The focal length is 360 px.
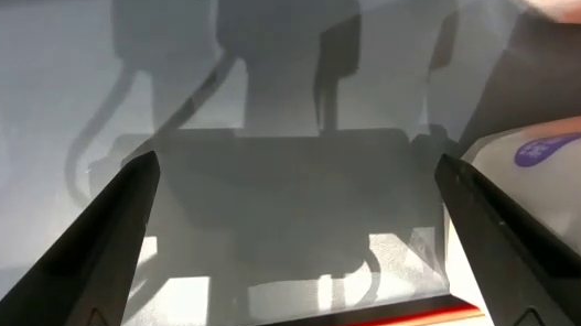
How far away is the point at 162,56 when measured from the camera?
0.122 m

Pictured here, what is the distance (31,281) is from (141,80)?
0.072 m

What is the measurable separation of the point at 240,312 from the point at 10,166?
0.096 meters

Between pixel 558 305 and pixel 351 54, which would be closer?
pixel 558 305

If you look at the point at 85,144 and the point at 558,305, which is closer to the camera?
the point at 558,305

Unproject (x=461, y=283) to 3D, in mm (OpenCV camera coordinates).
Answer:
(67, 47, 142)

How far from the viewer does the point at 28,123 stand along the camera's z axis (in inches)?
4.67

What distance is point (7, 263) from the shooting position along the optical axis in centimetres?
12.0

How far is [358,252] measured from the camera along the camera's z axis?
0.458 feet

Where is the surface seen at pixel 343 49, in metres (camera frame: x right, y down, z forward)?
(0.018, -0.039, 0.130)

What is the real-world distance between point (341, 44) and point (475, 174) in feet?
0.202

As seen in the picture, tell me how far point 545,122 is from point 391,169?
58mm

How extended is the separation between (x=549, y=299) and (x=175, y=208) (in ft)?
0.356

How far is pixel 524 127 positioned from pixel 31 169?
0.177m

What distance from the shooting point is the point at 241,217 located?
13.2 cm

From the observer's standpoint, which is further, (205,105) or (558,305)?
(205,105)

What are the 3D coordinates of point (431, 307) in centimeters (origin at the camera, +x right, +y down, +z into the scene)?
(5.6, 5.8, 14.4)

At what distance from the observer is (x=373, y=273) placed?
142 millimetres

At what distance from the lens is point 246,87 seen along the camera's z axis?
0.127m

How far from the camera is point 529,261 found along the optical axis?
3.28 inches

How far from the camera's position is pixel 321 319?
13.9cm
